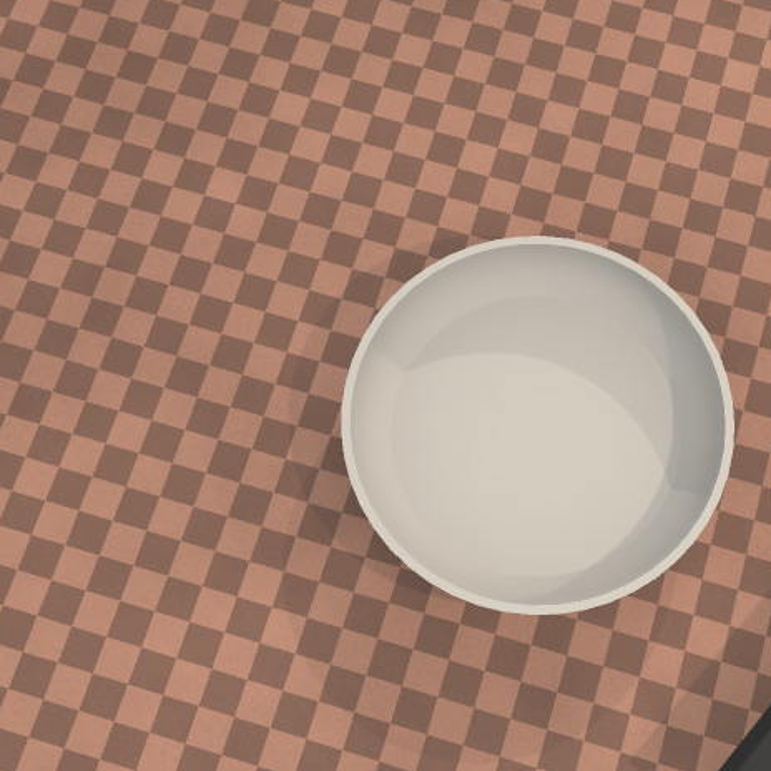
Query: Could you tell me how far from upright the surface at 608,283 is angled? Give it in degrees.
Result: 35
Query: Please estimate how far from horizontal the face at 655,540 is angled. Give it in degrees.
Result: 47
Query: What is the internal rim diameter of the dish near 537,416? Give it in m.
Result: 0.08
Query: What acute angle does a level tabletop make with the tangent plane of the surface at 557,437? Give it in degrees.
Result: 0
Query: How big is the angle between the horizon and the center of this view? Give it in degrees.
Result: 72
